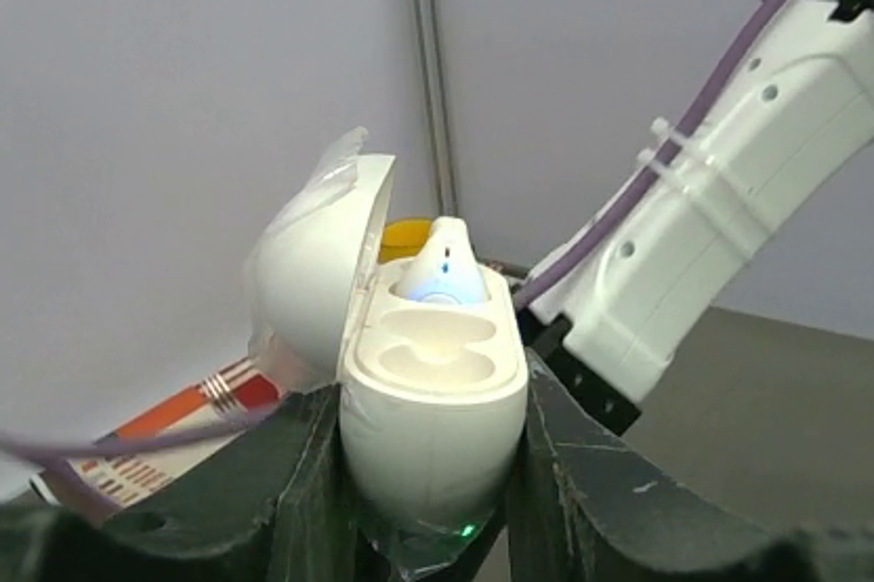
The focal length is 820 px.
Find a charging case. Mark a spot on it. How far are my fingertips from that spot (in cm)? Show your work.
Where the fingertips would meet: at (431, 367), depth ~ 14.9 cm
Charging case: at (431, 375), depth ~ 10.2 cm
Ahead = object depth - fingertip depth = 10.2 - 14.9 = -4.7 cm
Right of the fingertips ~ 0.0 cm
Down from the fingertips ~ -0.5 cm
Straight-line distance = sqrt(ahead**2 + right**2 + down**2) = sqrt((-4.7)**2 + 0.0**2 + (-0.5)**2) = 4.7 cm
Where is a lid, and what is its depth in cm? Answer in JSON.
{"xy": [311, 269], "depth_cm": 10.8}
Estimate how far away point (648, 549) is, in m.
0.07
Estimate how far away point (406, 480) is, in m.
0.10
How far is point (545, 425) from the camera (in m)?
0.11
